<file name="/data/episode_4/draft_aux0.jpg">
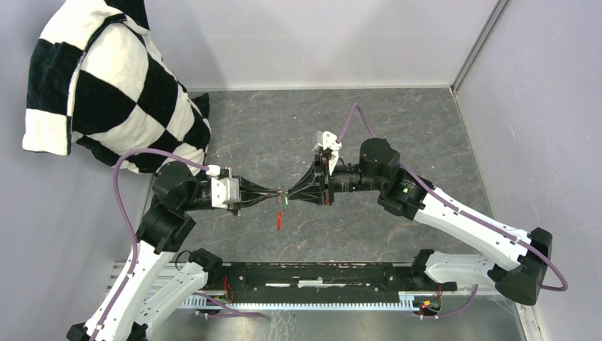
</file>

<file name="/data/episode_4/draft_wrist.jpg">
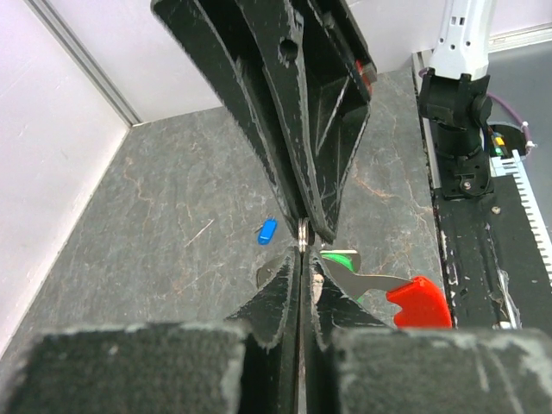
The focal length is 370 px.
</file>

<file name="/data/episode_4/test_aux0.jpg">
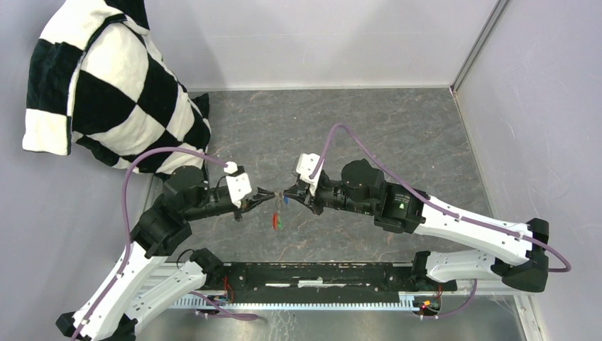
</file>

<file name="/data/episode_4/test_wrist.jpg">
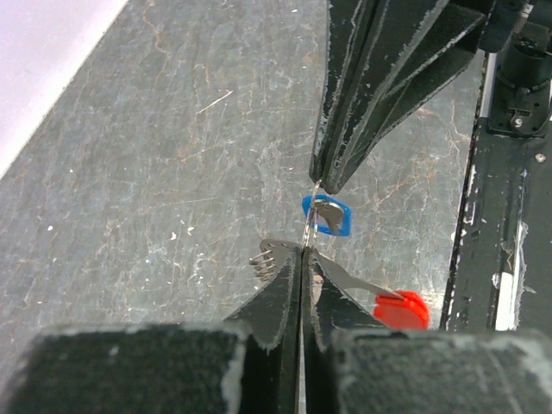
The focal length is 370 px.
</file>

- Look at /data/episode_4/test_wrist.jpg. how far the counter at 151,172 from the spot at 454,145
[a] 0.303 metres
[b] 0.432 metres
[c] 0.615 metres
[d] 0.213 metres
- [b] 0.432 metres
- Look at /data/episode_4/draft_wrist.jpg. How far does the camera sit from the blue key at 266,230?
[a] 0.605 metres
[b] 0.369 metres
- [a] 0.605 metres
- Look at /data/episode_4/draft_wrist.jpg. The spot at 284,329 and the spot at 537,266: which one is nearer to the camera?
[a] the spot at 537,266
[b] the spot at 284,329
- [b] the spot at 284,329
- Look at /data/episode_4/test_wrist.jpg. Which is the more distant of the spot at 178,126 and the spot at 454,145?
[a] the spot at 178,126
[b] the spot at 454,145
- [a] the spot at 178,126
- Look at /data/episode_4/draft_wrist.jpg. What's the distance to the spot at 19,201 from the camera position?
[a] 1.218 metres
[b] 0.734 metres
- [b] 0.734 metres
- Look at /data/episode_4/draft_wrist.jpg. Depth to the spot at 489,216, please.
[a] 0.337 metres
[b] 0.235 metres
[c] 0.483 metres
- [c] 0.483 metres
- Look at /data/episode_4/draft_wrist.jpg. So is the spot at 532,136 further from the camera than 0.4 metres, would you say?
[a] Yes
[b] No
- [a] Yes
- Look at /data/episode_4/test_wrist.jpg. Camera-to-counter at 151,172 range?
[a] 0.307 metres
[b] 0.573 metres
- [b] 0.573 metres
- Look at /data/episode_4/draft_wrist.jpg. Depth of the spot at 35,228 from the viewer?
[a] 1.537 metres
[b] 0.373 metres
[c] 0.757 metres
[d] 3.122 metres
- [c] 0.757 metres
